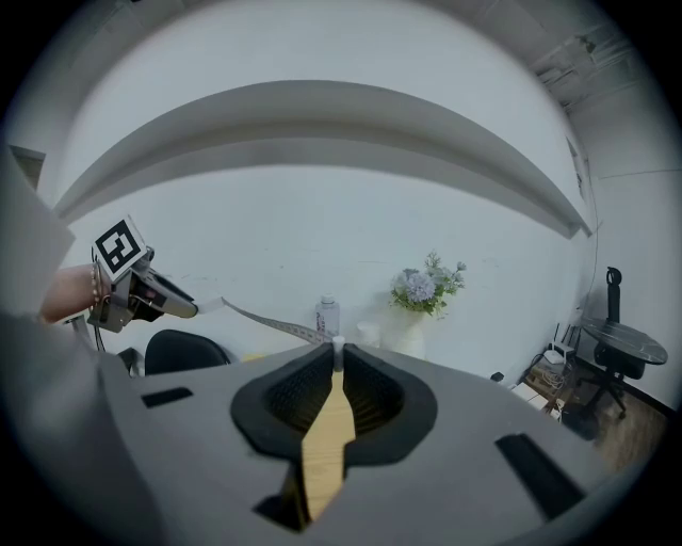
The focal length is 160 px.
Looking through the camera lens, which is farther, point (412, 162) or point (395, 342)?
point (412, 162)

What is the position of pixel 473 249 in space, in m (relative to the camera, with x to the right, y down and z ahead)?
(0.504, -0.077, 0.510)

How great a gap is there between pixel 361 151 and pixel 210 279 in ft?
2.04

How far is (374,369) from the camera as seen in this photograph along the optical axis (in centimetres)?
7.4

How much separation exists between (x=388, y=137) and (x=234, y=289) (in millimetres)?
691

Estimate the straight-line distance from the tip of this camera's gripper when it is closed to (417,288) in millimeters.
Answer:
264

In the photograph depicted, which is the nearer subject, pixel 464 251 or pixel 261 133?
pixel 261 133

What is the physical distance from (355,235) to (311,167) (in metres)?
0.24

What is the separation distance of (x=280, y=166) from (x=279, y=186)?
6.1 centimetres

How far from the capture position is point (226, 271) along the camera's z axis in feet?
1.42

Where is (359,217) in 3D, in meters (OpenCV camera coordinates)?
(0.053, -0.153, 0.456)

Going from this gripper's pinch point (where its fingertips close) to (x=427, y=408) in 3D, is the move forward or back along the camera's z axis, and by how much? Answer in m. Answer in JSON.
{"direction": "back", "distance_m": 0.064}

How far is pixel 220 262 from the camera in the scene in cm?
42.8

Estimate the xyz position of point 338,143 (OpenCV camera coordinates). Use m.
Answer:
(-0.009, -0.384, 0.417)

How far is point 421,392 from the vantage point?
0.05 m

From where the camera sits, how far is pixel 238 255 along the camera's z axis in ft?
1.42

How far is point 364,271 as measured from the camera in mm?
476

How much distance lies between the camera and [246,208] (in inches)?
16.43

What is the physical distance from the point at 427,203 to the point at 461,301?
0.39m

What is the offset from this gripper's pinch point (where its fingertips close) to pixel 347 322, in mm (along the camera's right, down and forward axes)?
(27, 114, 383)

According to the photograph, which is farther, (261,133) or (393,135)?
(393,135)

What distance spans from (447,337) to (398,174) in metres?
0.62

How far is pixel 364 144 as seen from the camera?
426mm

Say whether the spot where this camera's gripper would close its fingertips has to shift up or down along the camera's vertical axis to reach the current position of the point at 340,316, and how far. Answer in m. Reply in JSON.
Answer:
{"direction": "down", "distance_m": 0.092}

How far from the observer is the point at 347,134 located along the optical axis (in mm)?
416
